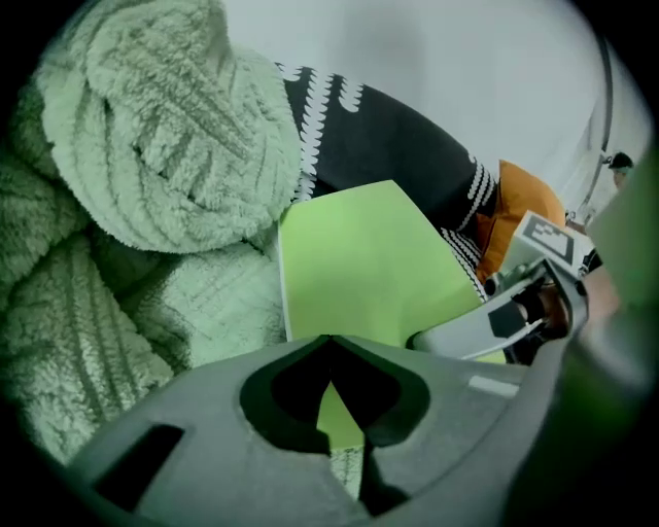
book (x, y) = column 360, row 269
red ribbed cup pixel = can't see any red ribbed cup
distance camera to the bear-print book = bear-print book not visible
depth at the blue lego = not in frame
